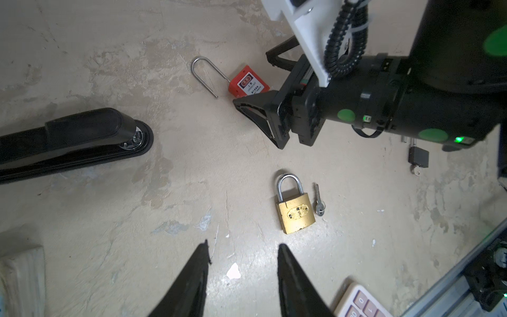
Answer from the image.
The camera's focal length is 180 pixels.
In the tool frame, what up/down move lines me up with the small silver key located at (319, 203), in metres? The up/down offset of the small silver key located at (319, 203) from the tool axis, in the gripper frame, is 0.091 metres down.
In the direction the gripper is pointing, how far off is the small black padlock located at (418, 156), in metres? 0.217 metres from the fingertips.
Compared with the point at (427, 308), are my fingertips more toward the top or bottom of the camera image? The fingertips are closer to the top edge than the point at (427, 308).
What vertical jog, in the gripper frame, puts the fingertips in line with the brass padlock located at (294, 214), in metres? The TCP, moving up or down in the tool frame to center on the brass padlock located at (294, 214), needs to go 0.088 metres down.
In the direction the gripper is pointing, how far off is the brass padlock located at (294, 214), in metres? 0.116 metres from the fingertips.
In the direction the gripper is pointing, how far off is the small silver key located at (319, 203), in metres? 0.141 metres from the fingertips.
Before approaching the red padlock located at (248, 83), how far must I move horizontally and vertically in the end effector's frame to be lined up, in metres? The in-plane displacement from the gripper axis to the red padlock located at (248, 83) amounts to 0.011 metres to the right and 0.058 metres up.
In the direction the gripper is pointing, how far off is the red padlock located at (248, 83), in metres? 0.198 metres from the fingertips.
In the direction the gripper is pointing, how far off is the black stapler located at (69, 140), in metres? 0.086 metres from the fingertips.
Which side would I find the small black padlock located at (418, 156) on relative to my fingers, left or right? Right, that's it.
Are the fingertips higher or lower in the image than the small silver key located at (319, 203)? In the image, the fingertips appear lower than the small silver key located at (319, 203).
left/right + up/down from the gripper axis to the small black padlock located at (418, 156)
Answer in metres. You'd move 0.318 metres to the right and 0.061 metres down.
